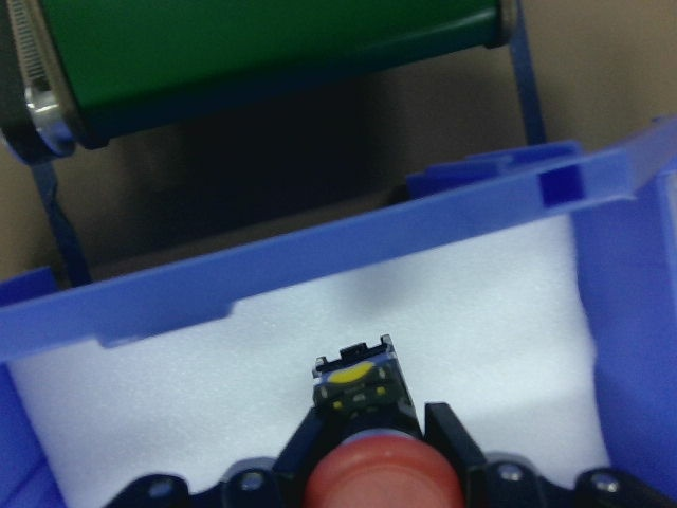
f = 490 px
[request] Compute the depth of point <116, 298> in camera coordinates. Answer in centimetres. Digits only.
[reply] 10.8
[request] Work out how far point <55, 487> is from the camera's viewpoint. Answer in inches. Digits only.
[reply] 8.8
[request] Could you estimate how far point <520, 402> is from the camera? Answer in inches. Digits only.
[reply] 9.3
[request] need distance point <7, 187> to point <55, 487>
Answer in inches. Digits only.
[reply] 5.6
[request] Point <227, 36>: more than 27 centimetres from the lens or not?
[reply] no
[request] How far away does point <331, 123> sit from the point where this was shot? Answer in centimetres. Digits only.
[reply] 24.0
